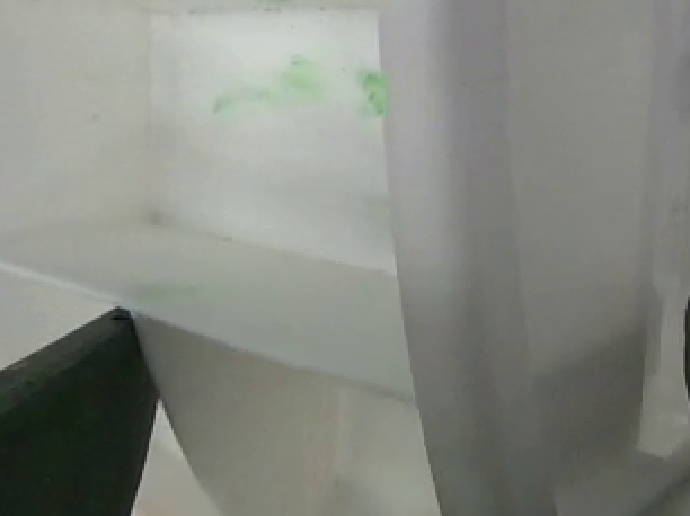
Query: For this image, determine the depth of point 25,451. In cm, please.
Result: about 10.5 cm
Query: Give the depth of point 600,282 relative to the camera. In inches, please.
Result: about 4.8 in
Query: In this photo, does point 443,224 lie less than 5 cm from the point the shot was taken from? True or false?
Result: false
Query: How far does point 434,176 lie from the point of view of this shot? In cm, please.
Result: about 9.2 cm
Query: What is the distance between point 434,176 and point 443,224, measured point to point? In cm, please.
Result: about 0.5 cm
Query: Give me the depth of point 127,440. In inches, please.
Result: about 5.3 in
